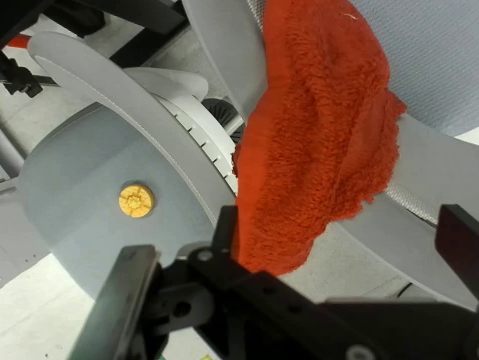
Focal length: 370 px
Which way should the wrist camera pan, left or right, to push the yellow disc out of the image soonest?
Answer: Right
If you cut the picture in two and binned the half without the yellow disc, which half, left or right, did you bin?
Answer: Right
Is it false that the towel at <316, 154> sits left of the photo's centre?
Answer: Yes
